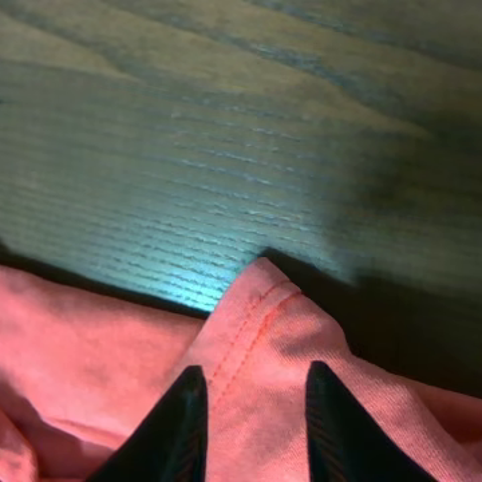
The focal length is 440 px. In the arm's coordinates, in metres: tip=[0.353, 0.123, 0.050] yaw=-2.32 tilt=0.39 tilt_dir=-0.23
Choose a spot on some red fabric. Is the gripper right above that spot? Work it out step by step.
Red fabric: at (3, 370)
Where the gripper would land: (280, 336)
Offset right in the picture: about -0.106 m
Offset up in the picture: about -0.022 m
Picture right, in the arm's axes = (cos(yaw), sin(yaw)) = (cos(-2.32), sin(-2.32)) = (-0.681, -0.732)
Picture up, in the arm's axes = (-sin(yaw), cos(yaw)) = (0.732, -0.681)
Move = offset right * picture right + offset up * picture up = -0.106 * (-0.681, -0.732) + (-0.022) * (0.732, -0.681) = (0.056, 0.093) m
New position = tip + move = (0.353, 0.123) + (0.056, 0.093) = (0.409, 0.216) m
Distance to move = sqrt(0.056^2 + 0.093^2) = 0.109 m
Lined up (within 0.02 m)? 0.109 >= 0.02, so no
